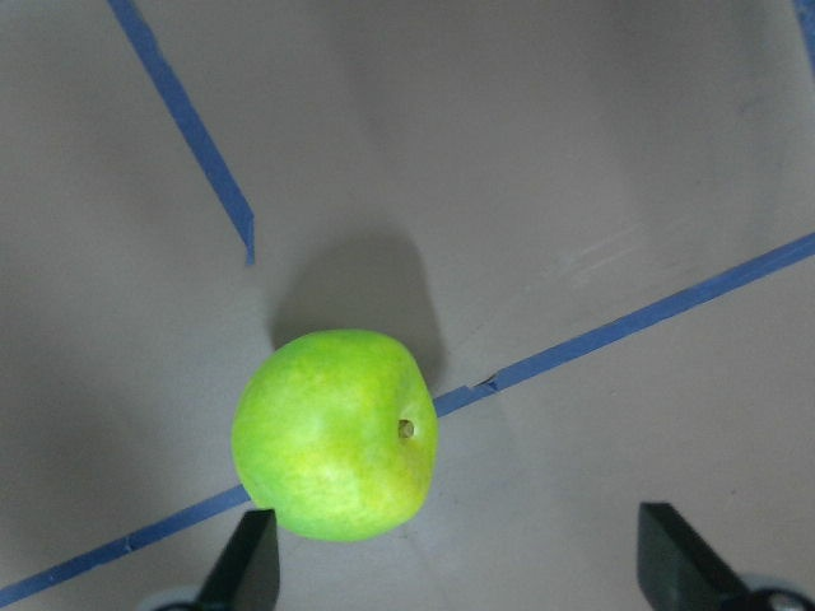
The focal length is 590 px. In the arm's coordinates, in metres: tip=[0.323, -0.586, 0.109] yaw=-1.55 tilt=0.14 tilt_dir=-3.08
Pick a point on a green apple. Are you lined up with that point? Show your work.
Green apple: at (335, 432)
Going straight down, the gripper lands at: (434, 368)
Gap right in the picture ≈ -0.038 m
Gap up in the picture ≈ 0.002 m
Picture right, in the arm's axes = (cos(yaw), sin(yaw)) = (cos(-1.55), sin(-1.55)) = (0.021, -1.000)
Picture up, in the arm's axes = (-sin(yaw), cos(yaw)) = (1.000, 0.021)
Move = gap right × picture right + gap up × picture up = -0.038 × (0.021, -1.000) + 0.002 × (1.000, 0.021) = (0.001, 0.038) m
Goal = tip + move = (0.323, -0.586) + (0.001, 0.038) = (0.324, -0.548) m
Length of the move = √(0.001² + 0.038²) = 0.038 m
Lined up (within 0.02 m)? 0.038 ≥ 0.02, so no
